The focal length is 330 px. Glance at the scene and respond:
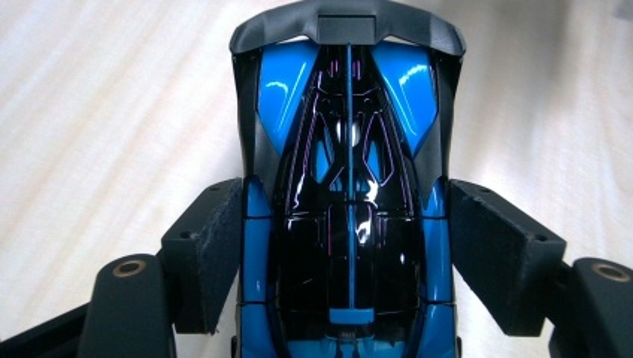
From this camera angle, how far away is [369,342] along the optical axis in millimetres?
76

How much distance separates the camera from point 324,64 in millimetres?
84

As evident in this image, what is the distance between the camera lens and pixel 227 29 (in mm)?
179

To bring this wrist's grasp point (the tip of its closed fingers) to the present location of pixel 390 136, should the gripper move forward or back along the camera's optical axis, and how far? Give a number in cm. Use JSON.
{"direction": "back", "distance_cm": 3.0}

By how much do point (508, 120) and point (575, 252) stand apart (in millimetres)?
63

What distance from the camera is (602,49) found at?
16.0 centimetres

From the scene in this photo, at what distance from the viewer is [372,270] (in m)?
0.077

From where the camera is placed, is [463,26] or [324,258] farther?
[463,26]

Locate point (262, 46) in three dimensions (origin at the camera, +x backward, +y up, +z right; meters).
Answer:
(-0.085, 0.035, -0.014)

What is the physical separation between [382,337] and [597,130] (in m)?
0.144

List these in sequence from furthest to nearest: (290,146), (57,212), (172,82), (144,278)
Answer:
(172,82) > (57,212) > (290,146) > (144,278)

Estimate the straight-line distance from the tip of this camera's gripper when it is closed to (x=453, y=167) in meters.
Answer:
0.060

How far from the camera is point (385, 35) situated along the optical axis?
8.6 centimetres

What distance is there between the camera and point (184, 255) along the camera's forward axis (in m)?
0.064

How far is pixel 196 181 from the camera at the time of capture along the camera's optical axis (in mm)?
149

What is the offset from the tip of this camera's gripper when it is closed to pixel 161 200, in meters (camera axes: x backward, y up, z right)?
(-0.033, -0.002, -0.080)

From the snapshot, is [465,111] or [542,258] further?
[465,111]

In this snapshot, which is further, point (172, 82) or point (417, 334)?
point (172, 82)

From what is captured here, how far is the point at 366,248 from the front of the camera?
0.077 metres

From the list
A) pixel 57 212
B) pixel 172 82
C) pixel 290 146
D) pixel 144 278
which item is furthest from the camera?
pixel 172 82

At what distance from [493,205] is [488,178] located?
73 millimetres

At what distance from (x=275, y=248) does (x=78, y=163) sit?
13.1 centimetres

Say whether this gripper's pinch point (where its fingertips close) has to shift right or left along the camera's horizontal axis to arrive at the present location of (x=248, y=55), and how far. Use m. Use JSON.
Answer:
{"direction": "left", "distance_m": 0.028}

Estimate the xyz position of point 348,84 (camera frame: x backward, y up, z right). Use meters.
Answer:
(-0.083, 0.024, 0.008)

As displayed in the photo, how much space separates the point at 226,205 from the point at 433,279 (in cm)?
5.4

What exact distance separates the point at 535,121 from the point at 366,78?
109mm

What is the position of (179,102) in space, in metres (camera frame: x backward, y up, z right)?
(-0.164, 0.039, -0.070)
